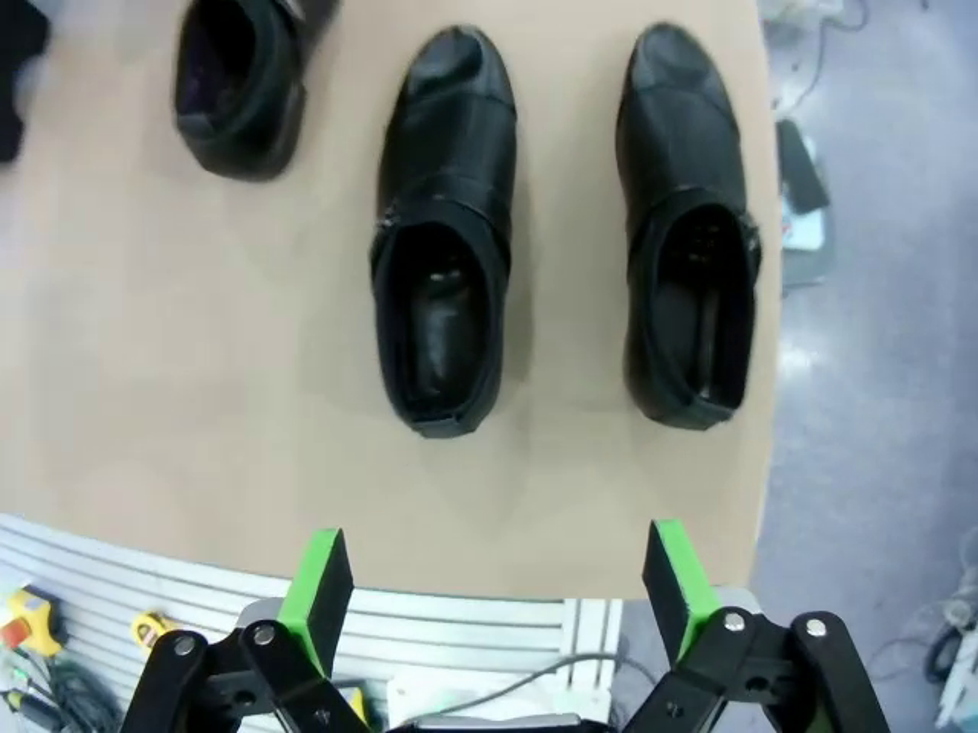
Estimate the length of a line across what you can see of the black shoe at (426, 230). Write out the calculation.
Physical size ~ 6.9 cm
Edges: (379, 228), (509, 236)
Size in pixels = sqrt((509 - 379)**2 + (236 - 228)**2) = 130 px
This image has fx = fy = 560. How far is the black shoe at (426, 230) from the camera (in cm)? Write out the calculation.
Depth = focal length * physical size / size in pixels = 560 * 6.9 / 130 = 29.7 cm
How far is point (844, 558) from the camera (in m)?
1.258
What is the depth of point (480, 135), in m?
0.301
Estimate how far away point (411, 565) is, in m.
0.390
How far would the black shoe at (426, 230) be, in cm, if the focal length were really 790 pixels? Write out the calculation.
Depth = focal length * physical size / size in pixels = 790 * 6.9 / 130 = 41.9 cm
